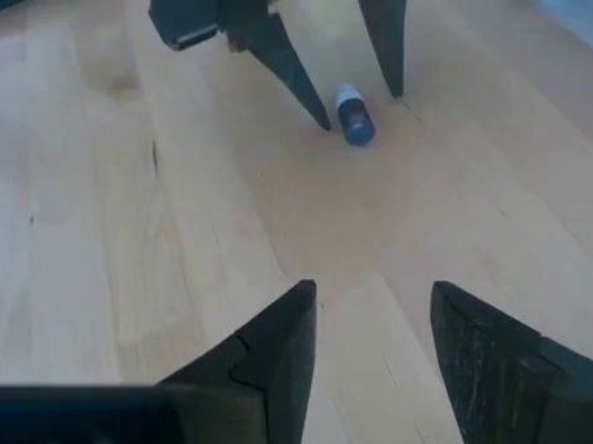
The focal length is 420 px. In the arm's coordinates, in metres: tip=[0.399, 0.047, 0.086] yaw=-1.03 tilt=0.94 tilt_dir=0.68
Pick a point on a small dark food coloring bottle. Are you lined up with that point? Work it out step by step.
Small dark food coloring bottle: at (358, 128)
Going straight down, the gripper lands at: (403, 385)
Error right in the picture: about -0.014 m
Error up in the picture: about 0.145 m
Picture right, in the arm's axes = (cos(yaw), sin(yaw)) = (cos(-1.03), sin(-1.03)) = (0.515, -0.857)
Picture up, in the arm's axes = (-sin(yaw), cos(yaw)) = (0.857, 0.515)
Move = error right * picture right + error up * picture up = -0.014 * (0.515, -0.857) + 0.145 * (0.857, 0.515) = (0.117, 0.087) m
New position = tip + move = (0.399, 0.047) + (0.117, 0.087) = (0.516, 0.134) m
Length of the move = sqrt(0.117^2 + 0.087^2) = 0.146 m
Lined up (within 0.02 m)? 0.146 >= 0.02, so no
